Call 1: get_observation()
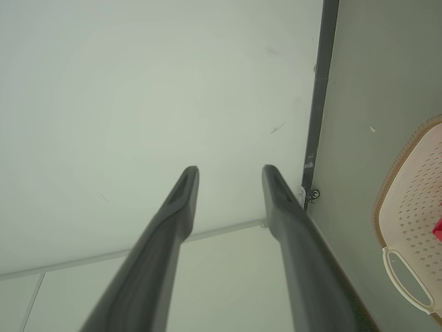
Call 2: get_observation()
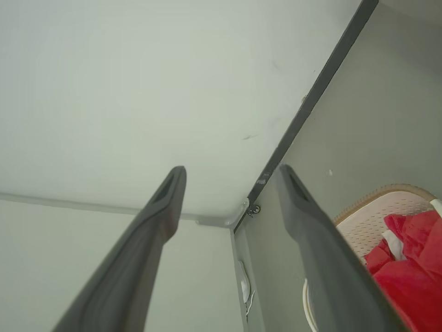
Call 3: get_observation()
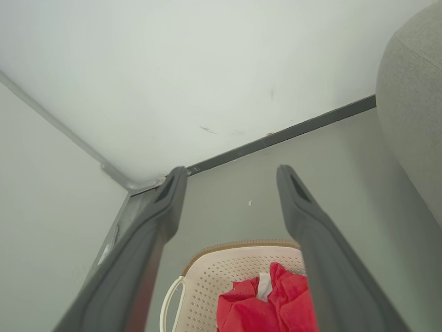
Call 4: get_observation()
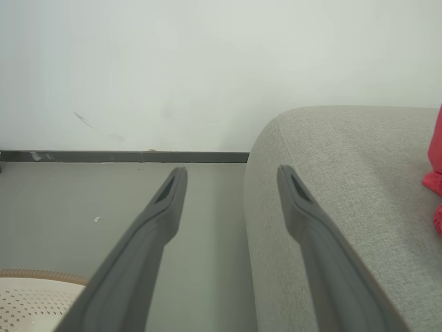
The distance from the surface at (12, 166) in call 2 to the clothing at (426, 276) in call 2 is 118.8 cm.
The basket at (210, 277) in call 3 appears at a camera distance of 51.6 cm.
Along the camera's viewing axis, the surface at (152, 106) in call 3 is 79.6 cm out.
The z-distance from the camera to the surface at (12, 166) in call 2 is 79.4 cm.
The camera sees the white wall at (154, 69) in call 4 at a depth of 61.0 cm.
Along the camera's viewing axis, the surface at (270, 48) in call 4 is 58.3 cm out.
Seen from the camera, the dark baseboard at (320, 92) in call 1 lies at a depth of 78.5 cm.
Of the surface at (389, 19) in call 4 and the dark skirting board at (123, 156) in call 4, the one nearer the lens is the surface at (389, 19) in call 4.
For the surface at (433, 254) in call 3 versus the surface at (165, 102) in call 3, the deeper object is the surface at (165, 102) in call 3.
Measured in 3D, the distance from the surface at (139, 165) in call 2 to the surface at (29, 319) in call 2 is 61.8 cm.
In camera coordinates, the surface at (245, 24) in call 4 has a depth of 55.0 cm.
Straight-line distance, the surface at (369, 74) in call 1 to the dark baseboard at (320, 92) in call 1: 20.9 cm.
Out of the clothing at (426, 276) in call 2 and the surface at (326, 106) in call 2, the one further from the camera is the surface at (326, 106) in call 2.
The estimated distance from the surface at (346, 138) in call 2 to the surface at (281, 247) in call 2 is 44.8 cm.
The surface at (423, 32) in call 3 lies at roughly 30.8 cm from the camera.
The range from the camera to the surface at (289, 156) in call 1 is 92.5 cm.
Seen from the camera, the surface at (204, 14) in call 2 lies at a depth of 58.8 cm.
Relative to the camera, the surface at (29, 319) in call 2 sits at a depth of 64.4 cm.
